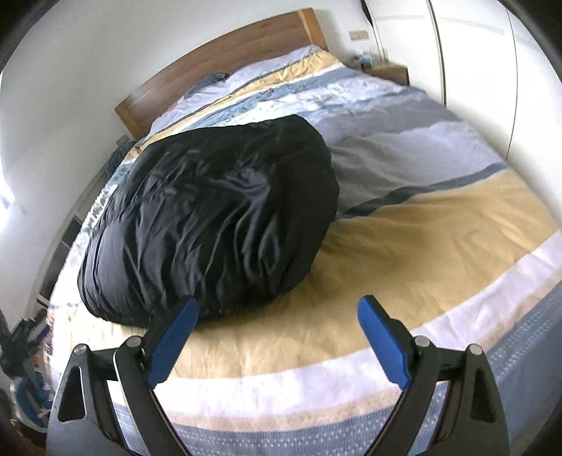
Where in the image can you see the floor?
[26,442]

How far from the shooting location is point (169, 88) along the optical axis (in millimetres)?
1301

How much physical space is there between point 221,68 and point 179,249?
170.9 centimetres

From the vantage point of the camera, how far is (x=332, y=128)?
46.0 cm

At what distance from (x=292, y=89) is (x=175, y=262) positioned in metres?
0.99

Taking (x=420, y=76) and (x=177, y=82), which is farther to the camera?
(x=177, y=82)

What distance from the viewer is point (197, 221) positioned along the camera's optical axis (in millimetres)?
211

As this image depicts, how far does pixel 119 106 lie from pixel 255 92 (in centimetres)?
136.2

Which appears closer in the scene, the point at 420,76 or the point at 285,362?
the point at 285,362

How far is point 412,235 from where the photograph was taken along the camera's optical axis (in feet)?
0.78

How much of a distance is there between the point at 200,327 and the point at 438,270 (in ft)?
1.05

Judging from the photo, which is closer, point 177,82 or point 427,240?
point 427,240

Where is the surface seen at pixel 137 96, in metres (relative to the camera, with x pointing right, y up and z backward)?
(-1.215, 1.208, -1.279)

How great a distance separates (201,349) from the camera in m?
0.25

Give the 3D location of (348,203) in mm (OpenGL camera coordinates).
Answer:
(106, 49, -310)

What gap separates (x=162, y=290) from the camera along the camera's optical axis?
20.9 centimetres

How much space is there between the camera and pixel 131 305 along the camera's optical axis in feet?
0.75

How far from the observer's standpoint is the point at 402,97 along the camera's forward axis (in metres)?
0.48
